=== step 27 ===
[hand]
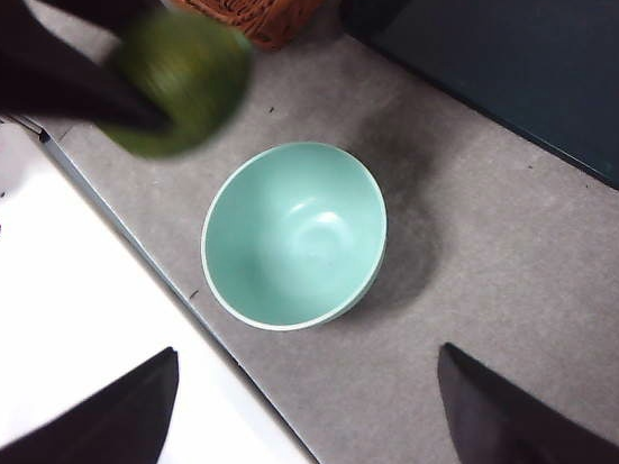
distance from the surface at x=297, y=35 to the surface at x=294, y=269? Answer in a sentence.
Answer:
Going straight from the surface at x=297, y=35 to the surface at x=294, y=269 covers 0.20 metres.
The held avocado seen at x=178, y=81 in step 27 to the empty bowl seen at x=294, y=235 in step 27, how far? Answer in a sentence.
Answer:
The segment joining the held avocado seen at x=178, y=81 in step 27 and the empty bowl seen at x=294, y=235 in step 27 has a length of 0.21 metres.
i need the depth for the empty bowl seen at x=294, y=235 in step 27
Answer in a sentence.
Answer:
The empty bowl seen at x=294, y=235 in step 27 is at a depth of 0.36 metres.
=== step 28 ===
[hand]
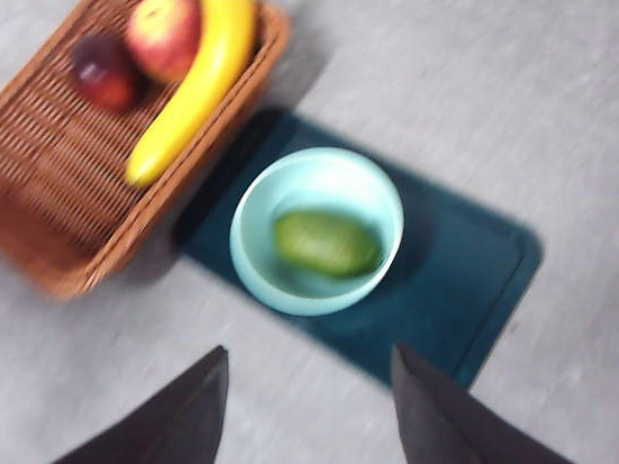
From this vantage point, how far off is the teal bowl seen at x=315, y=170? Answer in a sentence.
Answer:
From the viewpoint of this photo, the teal bowl seen at x=315, y=170 is 0.38 metres away.
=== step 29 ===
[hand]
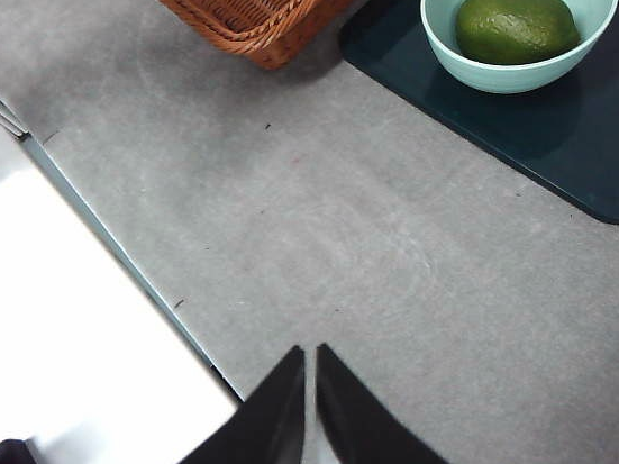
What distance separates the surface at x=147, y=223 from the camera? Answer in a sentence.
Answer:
The distance from the camera to the surface at x=147, y=223 comes out to 0.40 metres.
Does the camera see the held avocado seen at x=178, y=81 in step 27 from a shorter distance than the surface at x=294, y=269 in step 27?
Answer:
Yep
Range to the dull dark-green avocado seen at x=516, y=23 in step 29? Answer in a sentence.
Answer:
The camera is separated from the dull dark-green avocado seen at x=516, y=23 in step 29 by 0.33 metres.
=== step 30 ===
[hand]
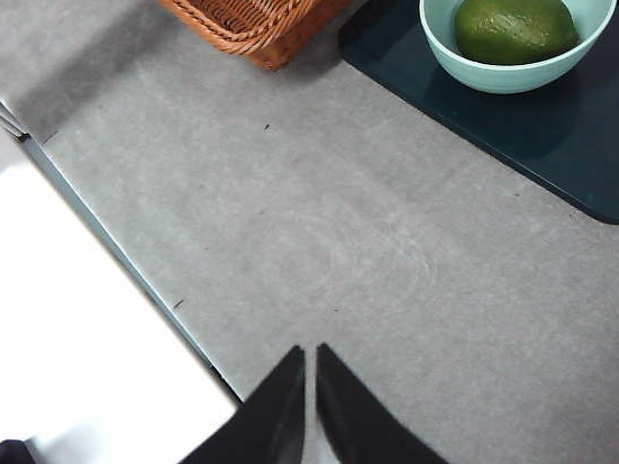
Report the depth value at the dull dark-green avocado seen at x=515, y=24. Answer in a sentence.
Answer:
From the lens, the dull dark-green avocado seen at x=515, y=24 is about 0.33 metres away.
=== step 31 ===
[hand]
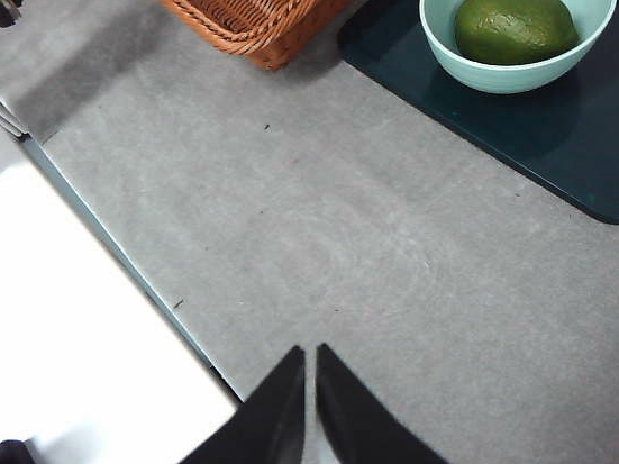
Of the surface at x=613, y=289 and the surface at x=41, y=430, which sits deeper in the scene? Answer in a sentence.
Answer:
Of the two, the surface at x=613, y=289 and the surface at x=41, y=430, the farther is the surface at x=41, y=430.
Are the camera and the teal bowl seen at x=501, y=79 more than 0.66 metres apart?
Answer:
Nope
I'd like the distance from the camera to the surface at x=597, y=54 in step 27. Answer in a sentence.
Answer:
The range from the camera to the surface at x=597, y=54 in step 27 is 0.33 metres.
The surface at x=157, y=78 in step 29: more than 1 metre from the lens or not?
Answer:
Nope
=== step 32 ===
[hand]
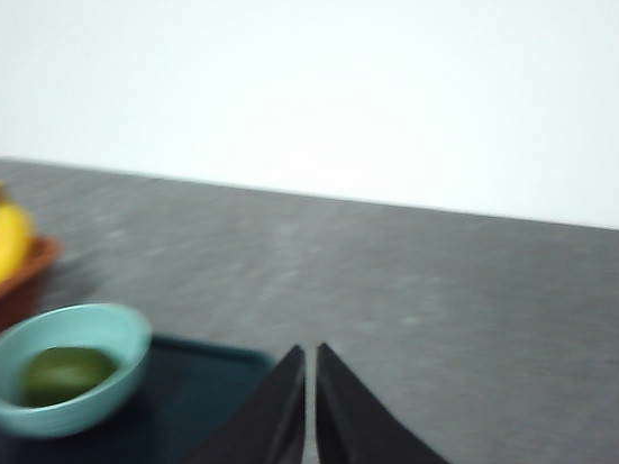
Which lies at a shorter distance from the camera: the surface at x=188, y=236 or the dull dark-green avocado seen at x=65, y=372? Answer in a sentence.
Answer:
Between the surface at x=188, y=236 and the dull dark-green avocado seen at x=65, y=372, the one more in the foreground is the dull dark-green avocado seen at x=65, y=372.
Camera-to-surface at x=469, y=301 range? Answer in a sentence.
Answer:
The surface at x=469, y=301 has a depth from the camera of 0.54 metres.
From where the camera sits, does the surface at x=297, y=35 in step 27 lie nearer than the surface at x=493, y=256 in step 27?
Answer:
Nope
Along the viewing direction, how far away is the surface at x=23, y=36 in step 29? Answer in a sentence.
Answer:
From the look of it, the surface at x=23, y=36 in step 29 is 0.53 metres from the camera.
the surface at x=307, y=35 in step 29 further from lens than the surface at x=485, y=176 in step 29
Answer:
Yep
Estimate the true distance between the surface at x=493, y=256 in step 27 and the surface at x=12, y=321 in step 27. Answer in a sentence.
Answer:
The surface at x=12, y=321 in step 27 lies at a distance from the surface at x=493, y=256 in step 27 of about 0.38 metres.
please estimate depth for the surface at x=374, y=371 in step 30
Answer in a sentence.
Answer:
The surface at x=374, y=371 in step 30 is at a depth of 0.32 metres.
